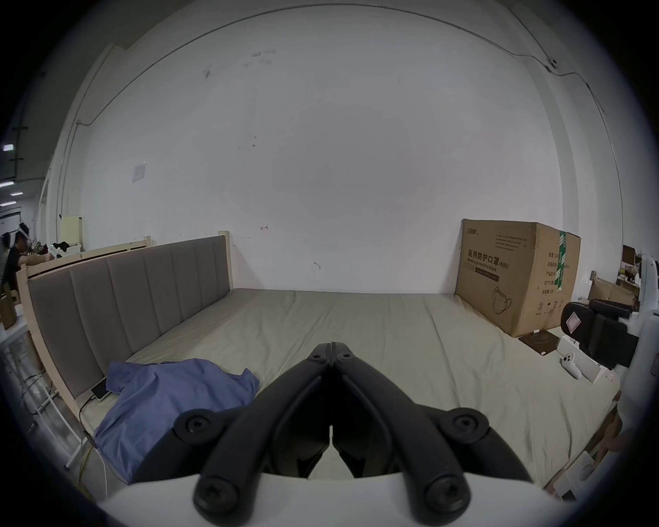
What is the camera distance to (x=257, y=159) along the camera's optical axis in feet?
3.429

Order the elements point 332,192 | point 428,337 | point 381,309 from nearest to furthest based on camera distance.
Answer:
1. point 428,337
2. point 381,309
3. point 332,192

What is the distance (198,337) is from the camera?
1.979 feet

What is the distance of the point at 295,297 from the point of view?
1.066 m

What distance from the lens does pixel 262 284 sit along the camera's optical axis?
120.8 cm

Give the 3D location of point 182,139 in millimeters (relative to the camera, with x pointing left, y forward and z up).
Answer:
(1147, 1023, 971)

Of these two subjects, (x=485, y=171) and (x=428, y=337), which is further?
(x=485, y=171)

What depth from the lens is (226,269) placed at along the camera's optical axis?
1.105 meters

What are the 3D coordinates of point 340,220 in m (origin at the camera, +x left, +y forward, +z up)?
(-0.062, 1.096, 0.251)

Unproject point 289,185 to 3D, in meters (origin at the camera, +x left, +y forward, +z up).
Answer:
(0.239, 1.071, 0.464)

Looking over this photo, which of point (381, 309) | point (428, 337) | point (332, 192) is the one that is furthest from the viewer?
point (332, 192)

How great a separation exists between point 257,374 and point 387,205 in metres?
1.026

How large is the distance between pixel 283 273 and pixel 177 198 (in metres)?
1.021

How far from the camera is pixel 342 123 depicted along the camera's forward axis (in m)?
0.967

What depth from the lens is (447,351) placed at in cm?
55.0

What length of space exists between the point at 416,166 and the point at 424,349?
0.985 meters

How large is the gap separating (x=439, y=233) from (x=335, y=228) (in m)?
0.641

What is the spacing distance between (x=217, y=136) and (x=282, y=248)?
94.8 centimetres

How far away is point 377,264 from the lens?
113.4 centimetres

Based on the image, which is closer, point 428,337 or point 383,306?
point 428,337

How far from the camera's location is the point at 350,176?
103.8 cm

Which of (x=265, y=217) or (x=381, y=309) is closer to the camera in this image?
(x=381, y=309)

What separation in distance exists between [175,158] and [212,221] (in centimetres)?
68.8
